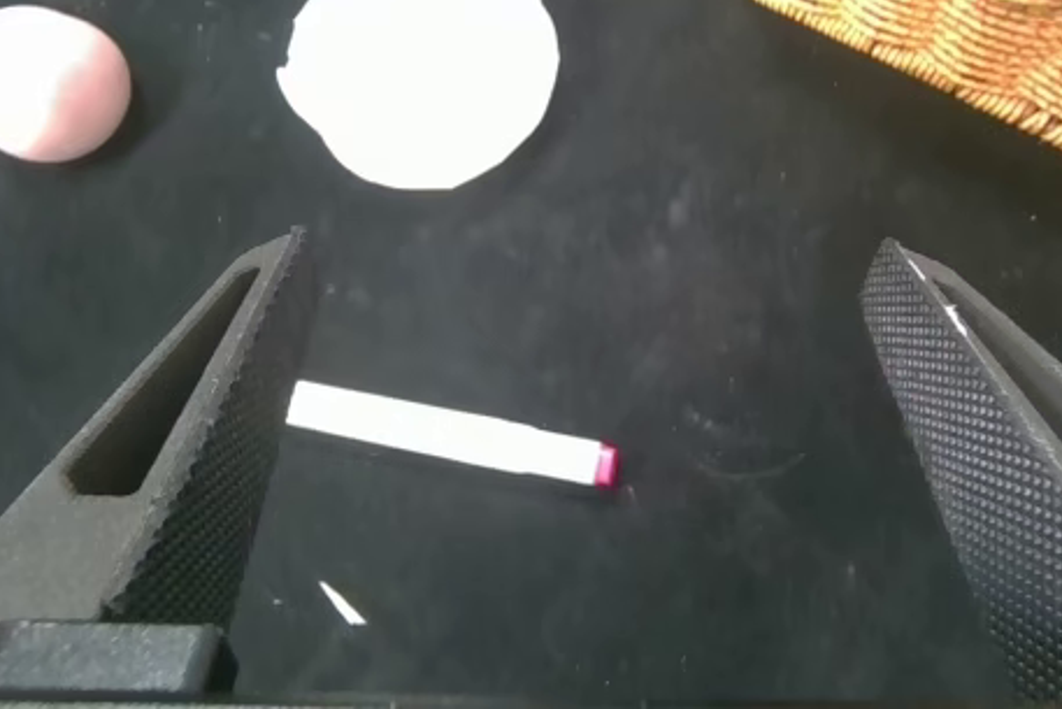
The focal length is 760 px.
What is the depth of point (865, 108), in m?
0.267
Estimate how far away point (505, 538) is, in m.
0.252
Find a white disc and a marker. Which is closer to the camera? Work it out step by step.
White disc: at (417, 73), depth ≈ 28.8 cm
Marker: at (449, 433), depth ≈ 25.8 cm
Compare the depths: 25.8 < 28.8
Answer: marker
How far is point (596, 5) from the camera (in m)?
0.306
